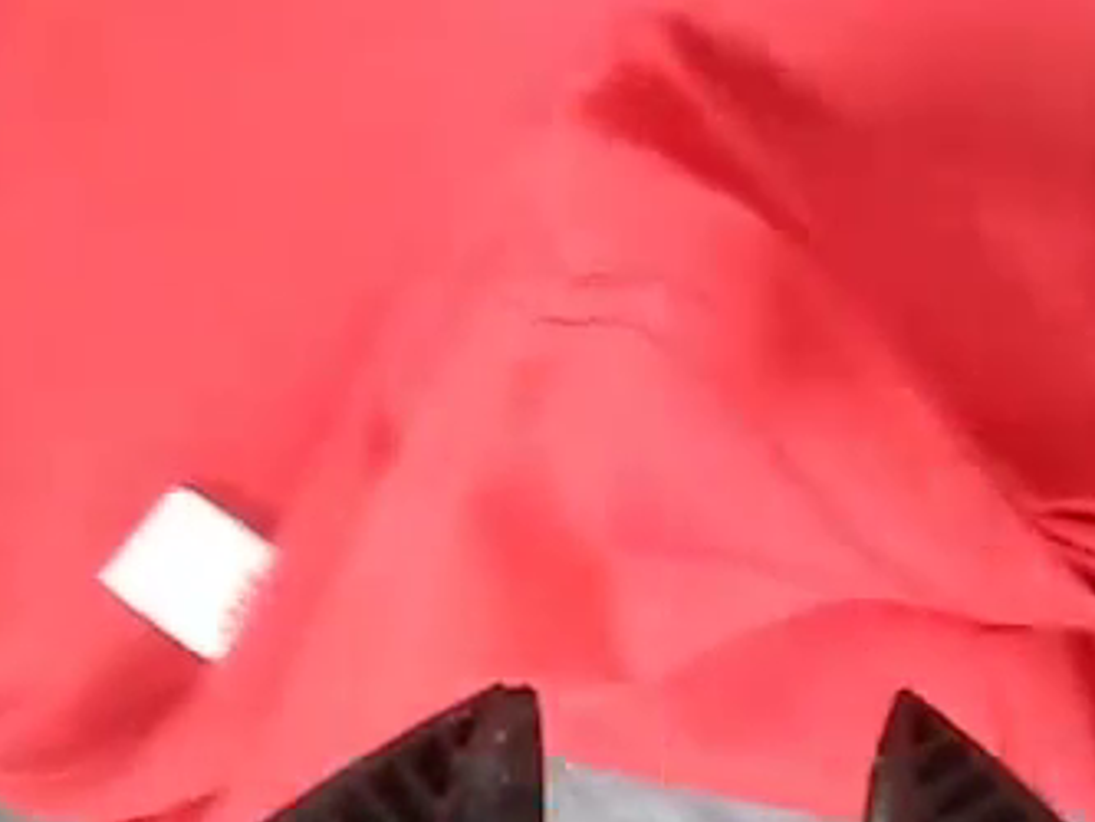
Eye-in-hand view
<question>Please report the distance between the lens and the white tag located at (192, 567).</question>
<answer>17.8 centimeters</answer>
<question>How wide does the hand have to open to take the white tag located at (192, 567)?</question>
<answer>1.5 centimeters</answer>
